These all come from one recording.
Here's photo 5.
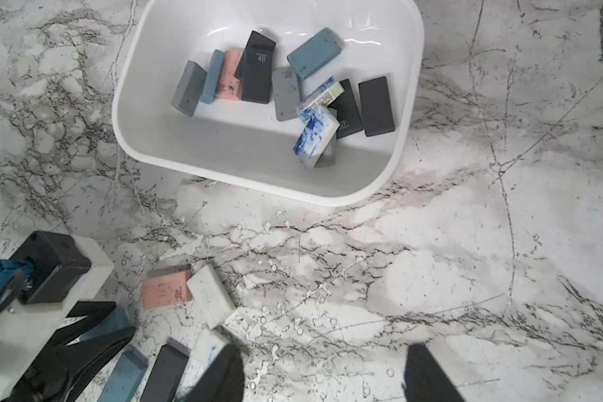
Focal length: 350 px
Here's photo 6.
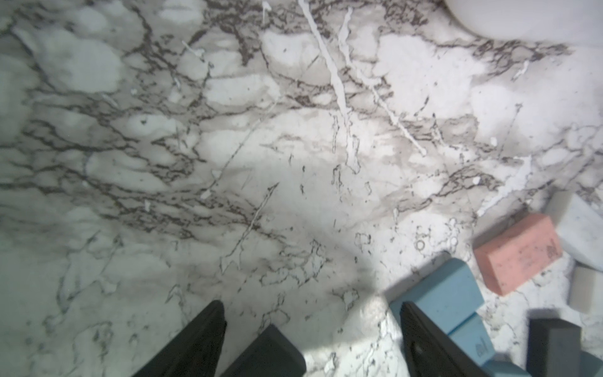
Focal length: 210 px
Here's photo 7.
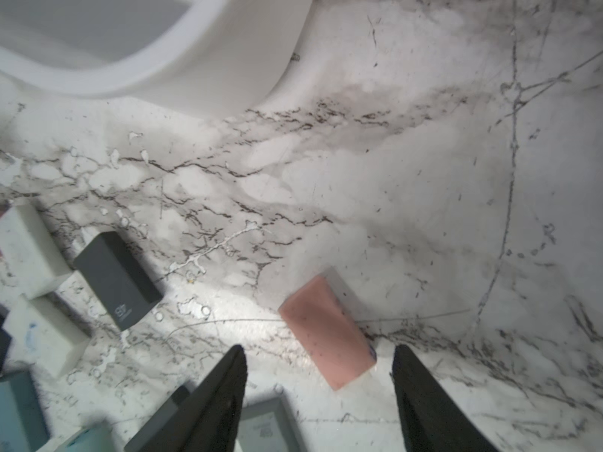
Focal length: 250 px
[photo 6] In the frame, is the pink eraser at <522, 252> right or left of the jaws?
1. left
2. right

2

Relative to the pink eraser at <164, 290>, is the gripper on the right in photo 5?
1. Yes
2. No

1

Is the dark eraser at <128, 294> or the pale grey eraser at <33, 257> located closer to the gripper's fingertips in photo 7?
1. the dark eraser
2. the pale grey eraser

1

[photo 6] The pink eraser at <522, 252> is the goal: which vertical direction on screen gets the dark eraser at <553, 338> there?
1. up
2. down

1

